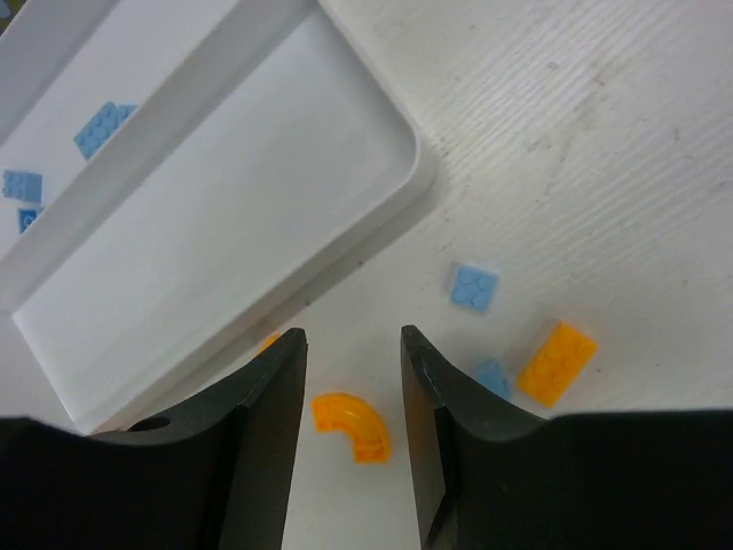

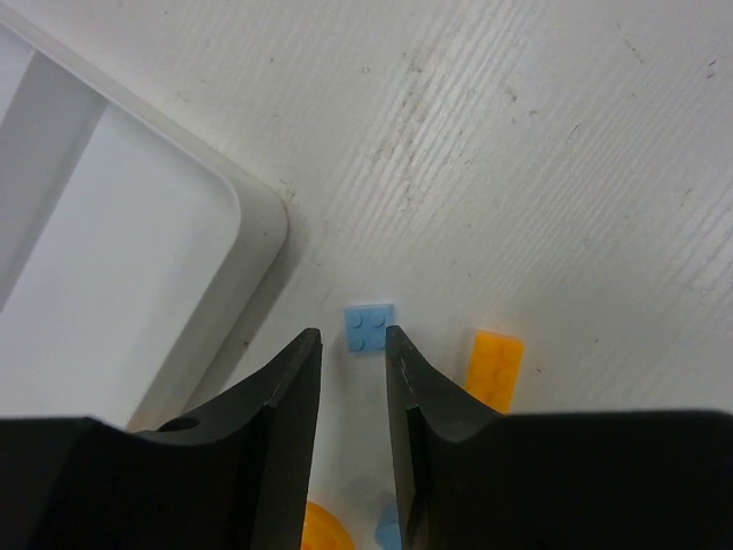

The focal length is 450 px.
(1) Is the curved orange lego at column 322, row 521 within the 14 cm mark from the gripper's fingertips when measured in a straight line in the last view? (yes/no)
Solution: yes
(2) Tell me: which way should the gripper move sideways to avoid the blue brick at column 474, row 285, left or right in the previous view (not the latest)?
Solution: left
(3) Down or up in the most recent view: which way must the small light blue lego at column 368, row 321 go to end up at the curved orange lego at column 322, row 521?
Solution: down
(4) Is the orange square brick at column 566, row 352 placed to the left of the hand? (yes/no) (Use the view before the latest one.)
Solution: no
